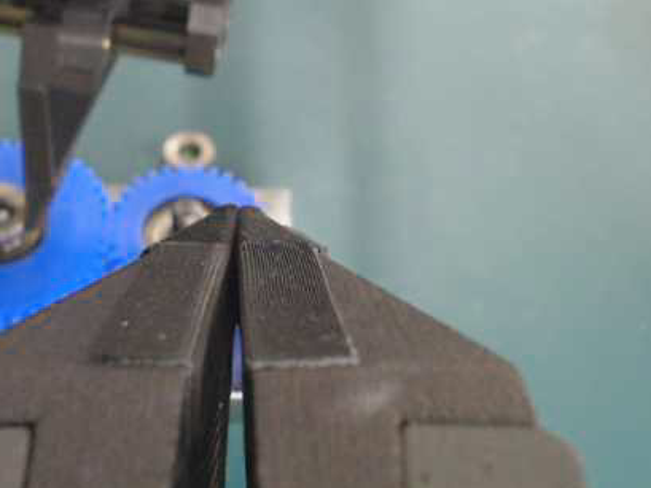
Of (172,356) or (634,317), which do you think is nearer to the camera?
(172,356)

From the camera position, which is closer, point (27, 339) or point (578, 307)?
point (27, 339)

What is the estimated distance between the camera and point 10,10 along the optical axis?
29.0 centimetres

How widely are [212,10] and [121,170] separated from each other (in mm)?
191

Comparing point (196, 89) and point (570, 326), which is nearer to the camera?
point (570, 326)

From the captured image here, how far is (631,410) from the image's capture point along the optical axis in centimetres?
43.1

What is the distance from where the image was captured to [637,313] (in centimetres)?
45.8

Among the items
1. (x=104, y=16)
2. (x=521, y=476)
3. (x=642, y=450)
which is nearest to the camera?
(x=521, y=476)

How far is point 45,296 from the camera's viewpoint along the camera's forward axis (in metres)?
0.361

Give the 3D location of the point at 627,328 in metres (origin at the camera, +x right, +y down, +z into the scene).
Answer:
(0.132, 0.037, 0.453)

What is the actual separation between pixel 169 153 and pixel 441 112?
140 mm

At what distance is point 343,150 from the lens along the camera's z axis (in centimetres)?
49.1

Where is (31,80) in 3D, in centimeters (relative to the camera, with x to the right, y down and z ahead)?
(-8.5, -4.7, 28.6)

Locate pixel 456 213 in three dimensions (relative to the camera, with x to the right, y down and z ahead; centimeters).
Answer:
(6.1, -1.4, 47.8)

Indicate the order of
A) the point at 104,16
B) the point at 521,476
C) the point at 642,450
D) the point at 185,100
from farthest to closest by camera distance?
1. the point at 185,100
2. the point at 642,450
3. the point at 104,16
4. the point at 521,476

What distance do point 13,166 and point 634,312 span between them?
27.4cm

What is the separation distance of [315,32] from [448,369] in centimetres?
46.0

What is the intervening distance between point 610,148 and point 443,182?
0.294 ft

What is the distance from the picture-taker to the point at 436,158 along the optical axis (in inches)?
19.48

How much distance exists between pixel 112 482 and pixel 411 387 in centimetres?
2.7

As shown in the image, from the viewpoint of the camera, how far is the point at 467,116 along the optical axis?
0.512 metres

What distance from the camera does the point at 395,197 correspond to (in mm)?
479

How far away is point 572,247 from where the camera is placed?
1.556 feet
